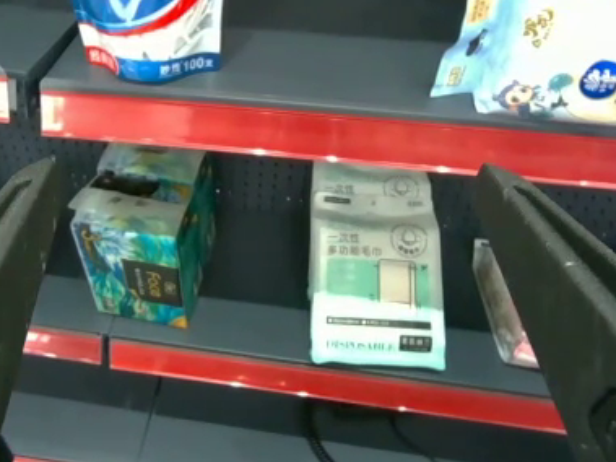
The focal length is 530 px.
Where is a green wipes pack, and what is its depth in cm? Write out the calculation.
Location: (374, 270)
Edge pixels: (311, 267), (439, 267)
Span in pixels = 439 - 311 = 128 px
Physical span ≈ 16.7 cm
Depth = focal length × physical span / span in pixels = 530 × 16.7 / 128 = 69.1 cm
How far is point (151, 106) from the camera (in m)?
0.446
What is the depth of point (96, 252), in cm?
63.1
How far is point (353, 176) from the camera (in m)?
0.748
